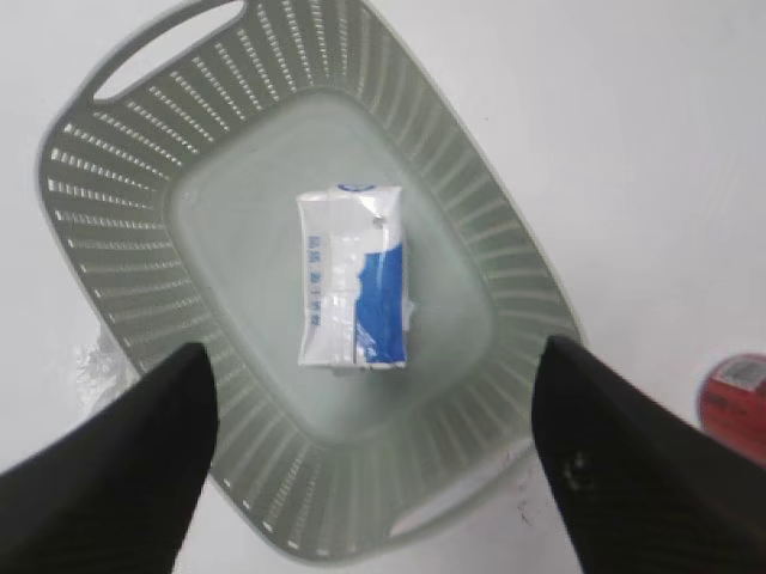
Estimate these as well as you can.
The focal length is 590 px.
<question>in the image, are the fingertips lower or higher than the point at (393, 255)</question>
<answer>In the image, the fingertips appear lower than the point at (393, 255).</answer>
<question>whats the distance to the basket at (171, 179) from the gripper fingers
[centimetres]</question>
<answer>About 24.1 cm from the basket at (171, 179).</answer>
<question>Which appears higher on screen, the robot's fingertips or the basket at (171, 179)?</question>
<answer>The basket at (171, 179) is higher in the picture.</answer>
